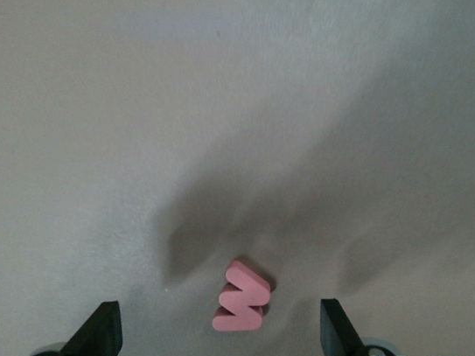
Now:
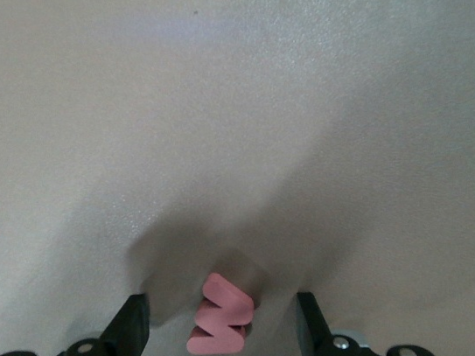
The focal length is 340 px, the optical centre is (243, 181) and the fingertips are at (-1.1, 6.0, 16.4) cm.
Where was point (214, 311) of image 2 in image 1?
[235, 294]
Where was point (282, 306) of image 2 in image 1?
[297, 289]
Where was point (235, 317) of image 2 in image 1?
[254, 299]
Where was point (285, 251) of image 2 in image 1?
[298, 241]
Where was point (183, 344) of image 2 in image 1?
[209, 321]
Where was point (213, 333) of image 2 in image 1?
[234, 313]
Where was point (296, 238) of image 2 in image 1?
[307, 230]
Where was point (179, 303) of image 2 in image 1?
[205, 284]
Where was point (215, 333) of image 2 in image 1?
[237, 313]
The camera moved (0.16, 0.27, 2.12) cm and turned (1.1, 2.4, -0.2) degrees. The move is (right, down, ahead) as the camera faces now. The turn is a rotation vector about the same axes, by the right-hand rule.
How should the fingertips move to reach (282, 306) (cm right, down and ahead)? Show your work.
Same point in image 1: (297, 289)
Lens distortion: small
Without the rotation = (297, 289) rotated by (-1.1, -2.4, 0.2) degrees = (282, 296)
Parallax in y = 296 - 306 = -10 px
Pixels from centre = 296 - 181 = 115 px
Depth = (focal length * move down - pixels from centre * move ahead) / parallax = (340 * 0.27 - 115 * 2.12) / (-10) = (91.8 - 243.8) / (-10) = -152 / (-10) = 15.2 cm
Right of the camera = (x - centre x) * depth / focal length = (282 - 243) * 15.2 / 340 = 1.7 cm
Down from the camera = (y - centre y) * depth / focal length = (306 - 181) * 15.2 / 340 = 5.6 cm
Offset = (right, down, depth) - fingertips = (1.7, 5.6, 15.2) - (-1.1, 6.0, 16.4) = (2.8, -0.4, -1.2) cm
Between the fingers? maybe
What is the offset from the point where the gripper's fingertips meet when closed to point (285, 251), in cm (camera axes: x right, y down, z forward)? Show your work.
Same point in image 1: (298, 241)
Lens distortion: small
Without the rotation = (298, 241) rotated by (-1.1, -2.4, 0.2) degrees = (283, 248)
Parallax in y = 248 - 251 = -3 px, too small to triangulate
Depth by eye: about 14.7 cm
Right of the camera = (x - centre x) * depth / focal length = (285 - 243) * 14.7 / 340 = 1.8 cm
Down from the camera = (y - centre y) * depth / focal length = (251 - 181) * 14.7 / 340 = 3.0 cm
Offset = (right, down, depth) - fingertips = (1.8, 3.0, 14.7) - (-1.1, 6.0, 16.4) = (2.9, -3.0, -1.7) cm
Between the fingers? no
